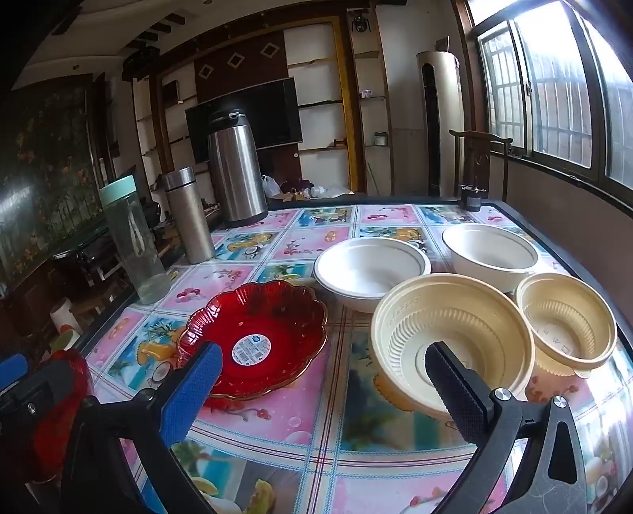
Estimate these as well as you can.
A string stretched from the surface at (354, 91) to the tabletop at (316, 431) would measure 96.9 inches.
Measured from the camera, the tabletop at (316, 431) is 6.1 inches away.
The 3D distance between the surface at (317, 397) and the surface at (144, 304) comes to 13.2 inches.
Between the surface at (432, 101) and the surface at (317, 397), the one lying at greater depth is the surface at (432, 101).
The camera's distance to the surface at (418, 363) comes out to 7.8 inches.
